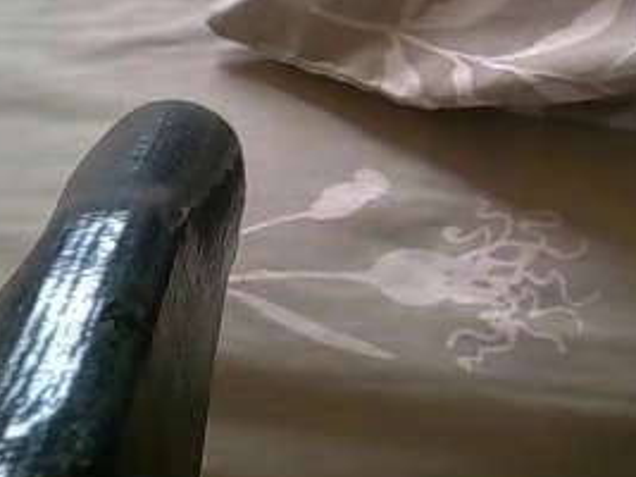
Q: Can you tell if pixel 301,103 is more than 60 centimeters away from the camera? (yes/no)
A: No
Q: I'd like the distance from the camera to pixel 603,58.
A: Approx. 30.6 centimeters
Q: How far does pixel 475,437 lie from the point of view of this shot?
A: Approx. 31.6 centimeters
Q: Depth of pixel 482,13 from the viewer?
A: Approx. 33.5 centimeters
Q: Give the depth of pixel 408,416 relative to the camera.
A: Approx. 31.6 centimeters
Q: For this image, determine the depth of pixel 387,308.
A: Approx. 32.3 centimeters
